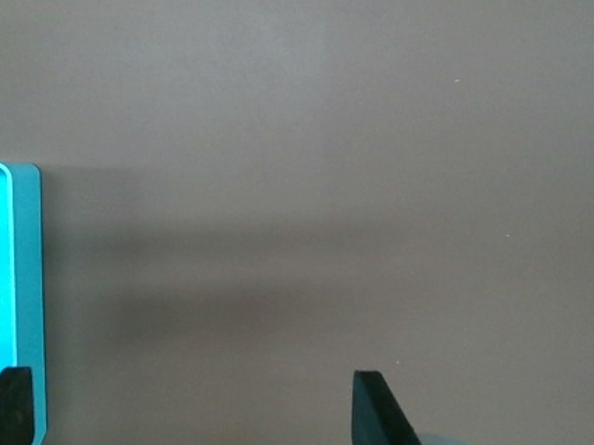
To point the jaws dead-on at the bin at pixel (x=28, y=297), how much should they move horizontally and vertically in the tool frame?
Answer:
left: 18.4 centimeters / down: 8.5 centimeters
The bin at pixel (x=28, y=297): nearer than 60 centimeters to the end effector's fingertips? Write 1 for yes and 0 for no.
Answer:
1
